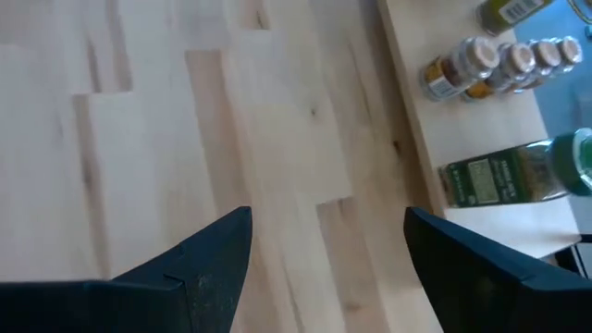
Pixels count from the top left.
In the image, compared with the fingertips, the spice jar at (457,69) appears higher.
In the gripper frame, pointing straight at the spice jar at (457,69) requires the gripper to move up.
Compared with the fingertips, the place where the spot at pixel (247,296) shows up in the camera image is lower.
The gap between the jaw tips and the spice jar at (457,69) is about 22.7 cm.
